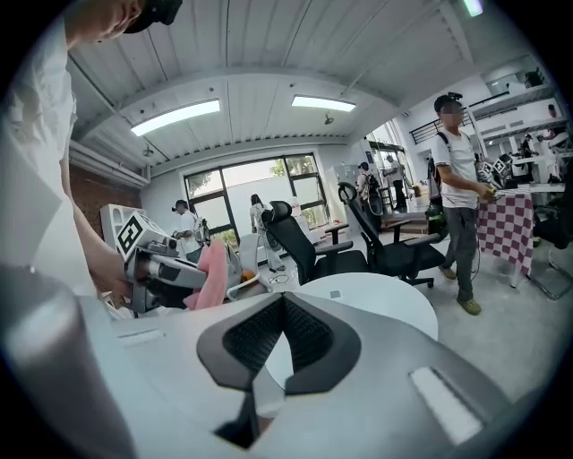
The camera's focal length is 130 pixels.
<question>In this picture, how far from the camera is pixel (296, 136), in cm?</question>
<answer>326.7</answer>
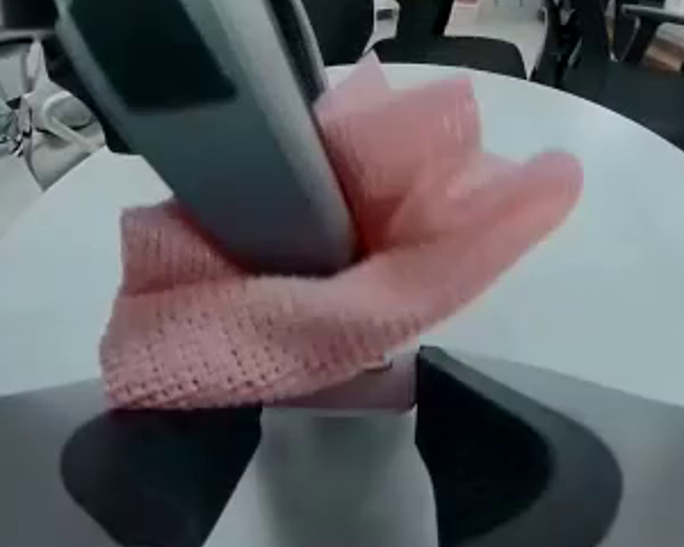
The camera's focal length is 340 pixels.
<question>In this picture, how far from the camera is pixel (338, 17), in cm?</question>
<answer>67.9</answer>
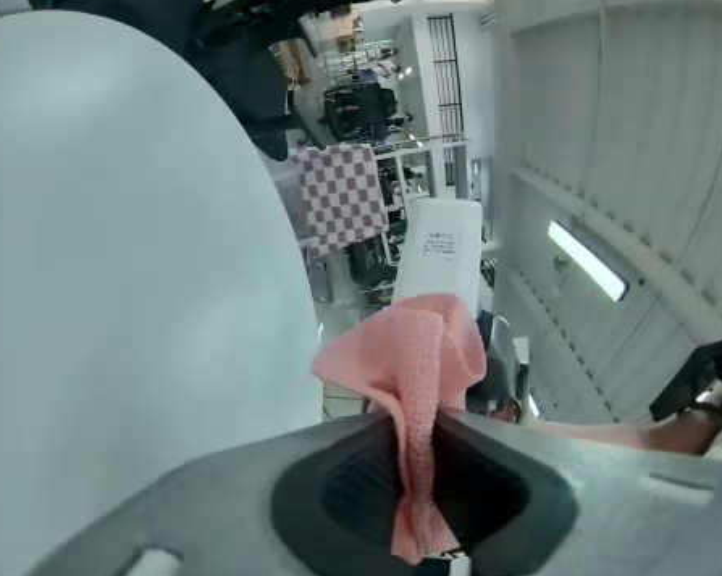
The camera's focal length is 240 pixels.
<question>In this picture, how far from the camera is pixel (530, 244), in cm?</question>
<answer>306.7</answer>
